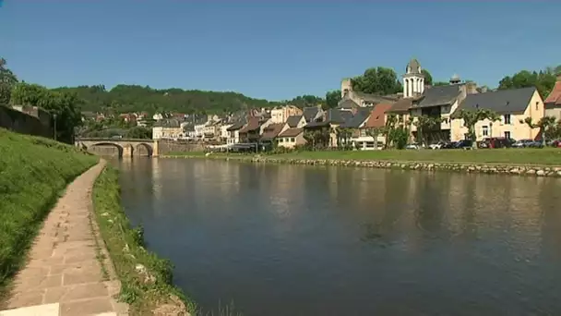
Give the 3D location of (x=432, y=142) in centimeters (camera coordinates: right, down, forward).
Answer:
(2199, -221, 6912)

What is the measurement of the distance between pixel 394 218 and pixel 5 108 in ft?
123

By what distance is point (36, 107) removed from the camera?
59281mm

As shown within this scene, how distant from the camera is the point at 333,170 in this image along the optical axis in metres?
53.0

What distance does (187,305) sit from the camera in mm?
8234

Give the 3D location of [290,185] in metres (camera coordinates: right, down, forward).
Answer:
(0.75, 2.11, 37.03)

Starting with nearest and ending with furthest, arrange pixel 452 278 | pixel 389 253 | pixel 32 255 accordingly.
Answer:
pixel 32 255 → pixel 452 278 → pixel 389 253

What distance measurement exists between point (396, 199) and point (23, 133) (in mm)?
38858

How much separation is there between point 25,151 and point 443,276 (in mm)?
23197

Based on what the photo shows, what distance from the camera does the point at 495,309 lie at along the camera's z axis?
991cm

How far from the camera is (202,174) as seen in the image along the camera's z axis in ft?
170

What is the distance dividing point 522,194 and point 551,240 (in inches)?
509

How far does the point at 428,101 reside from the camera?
7056cm

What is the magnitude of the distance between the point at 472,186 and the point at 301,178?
15.3 metres

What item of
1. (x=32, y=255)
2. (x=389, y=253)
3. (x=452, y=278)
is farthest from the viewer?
(x=389, y=253)

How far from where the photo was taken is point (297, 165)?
211ft

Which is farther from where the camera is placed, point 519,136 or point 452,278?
point 519,136

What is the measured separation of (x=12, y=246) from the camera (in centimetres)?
958

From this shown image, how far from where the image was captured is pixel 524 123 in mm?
57781

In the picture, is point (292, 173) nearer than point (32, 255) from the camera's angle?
No

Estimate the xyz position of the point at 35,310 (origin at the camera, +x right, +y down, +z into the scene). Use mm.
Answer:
(-3459, 2156, 6738)

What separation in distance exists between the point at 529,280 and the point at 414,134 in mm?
61538

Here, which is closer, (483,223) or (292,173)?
(483,223)
